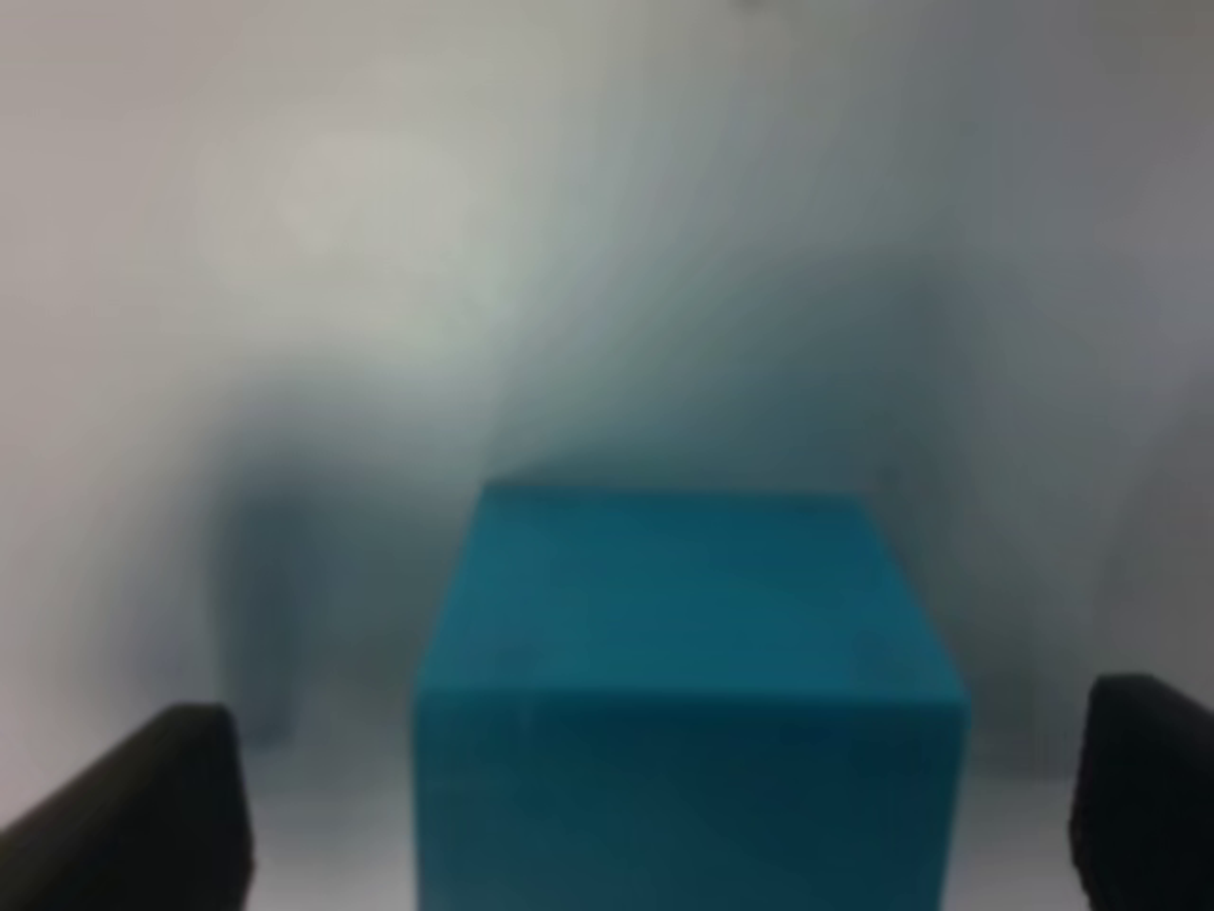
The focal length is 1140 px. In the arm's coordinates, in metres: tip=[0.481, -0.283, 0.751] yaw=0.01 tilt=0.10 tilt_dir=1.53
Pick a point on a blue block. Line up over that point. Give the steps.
Blue block: pixel (687, 695)
Spot straight below the gripper: (647, 756)
Gap right in the image ≈ 0.002 m
Gap up in the image ≈ 0.018 m
Image right, in the arm's axes = (cos(yaw), sin(yaw)) = (cos(0.01), sin(0.01)) = (1.000, 0.010)
Image up, in the arm's axes = (-sin(yaw), cos(yaw)) = (-0.010, 1.000)
Move = gap right × image right + gap up × image up = 0.002 × (1.000, 0.010) + 0.018 × (-0.010, 1.000) = (0.002, 0.018) m
Goal = tip + move = (0.481, -0.283) + (0.002, 0.018) = (0.483, -0.265) m
Distance to move = √(0.002² + 0.018²) = 0.018 m
Already lined up (within 0.02 m)? 0.018 < 0.02, so yes
